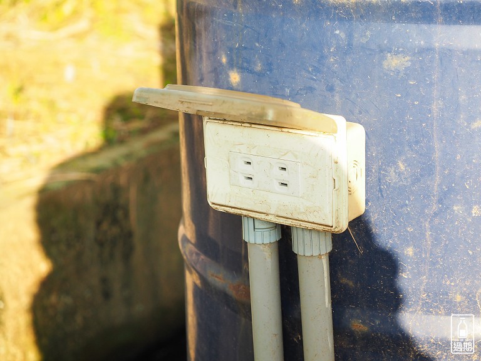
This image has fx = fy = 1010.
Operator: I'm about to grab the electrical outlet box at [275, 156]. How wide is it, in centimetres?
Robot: Probably around 10.5 cm.
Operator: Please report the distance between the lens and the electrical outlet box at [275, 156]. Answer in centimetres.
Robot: Estimated at 87.1 cm.
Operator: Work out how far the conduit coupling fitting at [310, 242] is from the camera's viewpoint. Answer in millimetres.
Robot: Roughly 900 mm from the viewpoint.
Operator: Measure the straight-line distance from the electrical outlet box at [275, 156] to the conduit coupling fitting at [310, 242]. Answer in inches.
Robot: About 3.4 in, straight-line.
